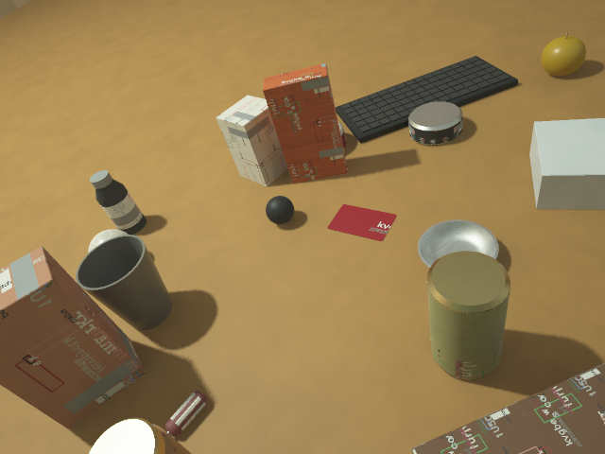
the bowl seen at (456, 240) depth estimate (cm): 54.5
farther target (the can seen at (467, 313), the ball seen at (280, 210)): ball
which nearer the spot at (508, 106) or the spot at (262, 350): spot at (262, 350)
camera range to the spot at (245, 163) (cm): 72.5
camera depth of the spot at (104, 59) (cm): 148.2
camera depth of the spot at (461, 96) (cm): 76.1
